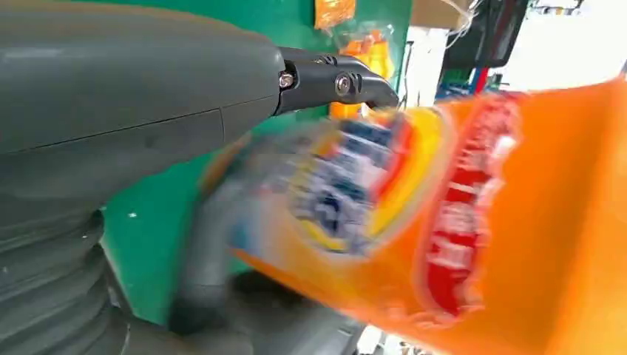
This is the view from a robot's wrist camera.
**Question:** Could you estimate how far the spot at [130, 274] is from the camera?
1) 176.3 centimeters
2) 57.1 centimeters
3) 32.5 centimeters
4) 100.3 centimeters
**Answer:** 3

**Question:** For this image, determine the depth of the spot at [249, 26].
1) 35.7 centimeters
2) 77.9 centimeters
**Answer:** 1

**Question:** What is the Euclidean distance between the spot at [249, 26] and the spot at [130, 274]?
1) 97.3 centimeters
2) 175.9 centimeters
3) 29.7 centimeters
4) 53.8 centimeters
**Answer:** 3

